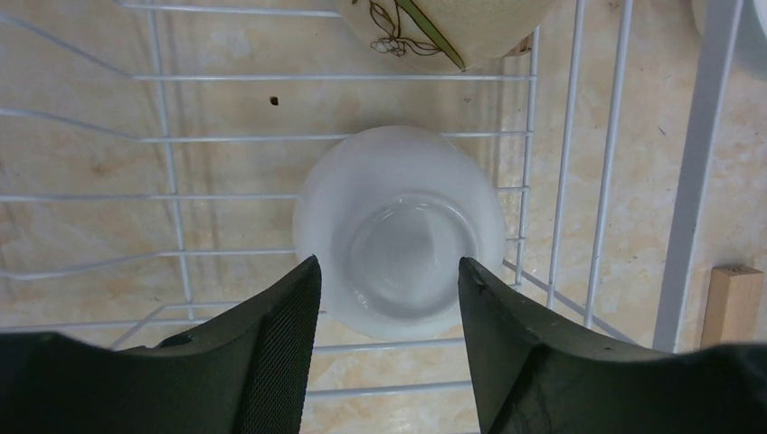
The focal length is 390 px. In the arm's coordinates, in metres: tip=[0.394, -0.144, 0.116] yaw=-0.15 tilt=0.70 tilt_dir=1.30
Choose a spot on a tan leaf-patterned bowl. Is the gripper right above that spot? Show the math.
Tan leaf-patterned bowl: at (446, 35)
Where the gripper would land: (386, 256)
Gap right in the image: about 0.025 m
Gap up in the image: about 0.090 m
Image right, in the arm's axes = (cos(yaw), sin(yaw)) = (cos(-0.15), sin(-0.15)) = (0.989, -0.149)
Image up, in the arm's axes = (-sin(yaw), cos(yaw)) = (0.149, 0.989)
Move = gap right * image right + gap up * image up = 0.025 * (0.989, -0.149) + 0.090 * (0.149, 0.989) = (0.038, 0.085) m
Goal = tip + move = (0.394, -0.144) + (0.038, 0.085) = (0.432, -0.059) m
Length of the move = sqrt(0.038^2 + 0.085^2) = 0.093 m
Lined up (within 0.02 m)? 0.093 >= 0.02, so no
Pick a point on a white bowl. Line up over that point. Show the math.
White bowl: at (398, 208)
Where the gripper would land: (386, 256)
Gap right in the image: about 0.005 m
Gap up in the image: about 0.020 m
Image right, in the arm's axes = (cos(yaw), sin(yaw)) = (cos(-0.15), sin(-0.15)) = (0.989, -0.149)
Image up, in the arm's axes = (-sin(yaw), cos(yaw)) = (0.149, 0.989)
Move = gap right * image right + gap up * image up = 0.005 * (0.989, -0.149) + 0.020 * (0.149, 0.989) = (0.008, 0.019) m
Goal = tip + move = (0.394, -0.144) + (0.008, 0.019) = (0.402, -0.125) m
Length of the move = sqrt(0.008^2 + 0.019^2) = 0.021 m
Lined up before the move (within 0.02 m)? 0.021 >= 0.02, so no
